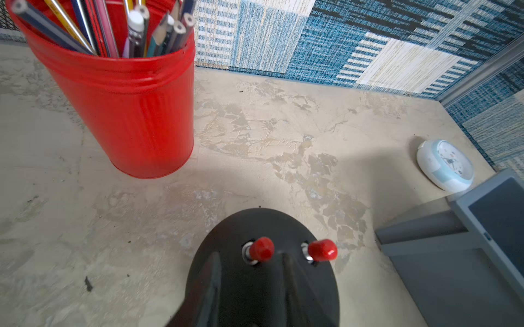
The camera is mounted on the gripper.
Should you shift left or right to be lined up with the grey bin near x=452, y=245? Tell me briefly.
=> Easy: right.
The grey bin: how far in front of the fingers, along the direction the hand points? Tell me briefly.
=> Still 6.9 cm.
